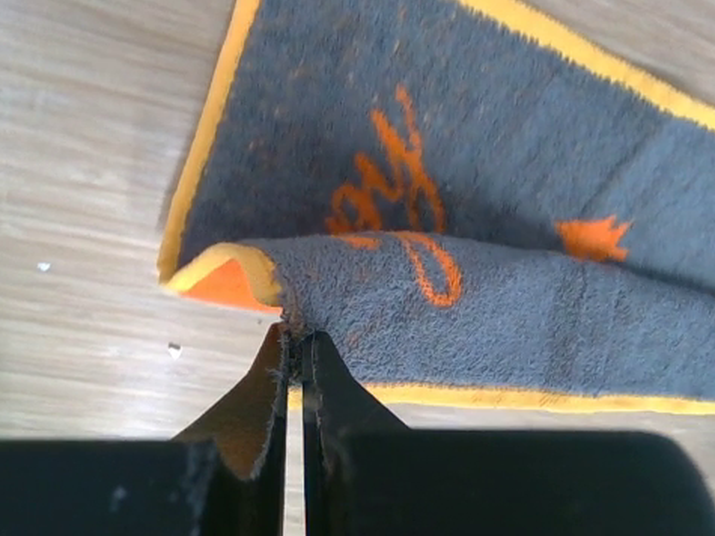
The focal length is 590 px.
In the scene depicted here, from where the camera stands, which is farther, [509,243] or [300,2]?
[509,243]

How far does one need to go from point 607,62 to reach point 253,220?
0.136 metres

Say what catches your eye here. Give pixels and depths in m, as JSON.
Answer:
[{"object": "orange towel", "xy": [509, 204], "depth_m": 0.235}]

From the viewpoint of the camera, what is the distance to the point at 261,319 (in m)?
0.243

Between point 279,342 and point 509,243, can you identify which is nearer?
point 279,342

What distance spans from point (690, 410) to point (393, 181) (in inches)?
8.19

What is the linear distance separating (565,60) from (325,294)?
119mm

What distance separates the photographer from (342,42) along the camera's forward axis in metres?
0.186

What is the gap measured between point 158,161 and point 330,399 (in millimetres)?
130

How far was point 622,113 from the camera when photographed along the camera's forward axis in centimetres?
22.3

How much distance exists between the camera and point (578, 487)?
0.110ft

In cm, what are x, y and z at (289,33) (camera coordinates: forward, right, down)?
(18.0, -2.1, -7.2)

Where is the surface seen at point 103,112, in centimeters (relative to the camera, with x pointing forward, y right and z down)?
(18.0, -8.0, -4.9)

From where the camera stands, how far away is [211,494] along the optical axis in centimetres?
3.6

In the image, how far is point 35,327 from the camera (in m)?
0.221

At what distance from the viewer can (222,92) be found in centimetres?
18.5

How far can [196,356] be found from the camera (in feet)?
0.807

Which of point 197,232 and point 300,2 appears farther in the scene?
point 197,232
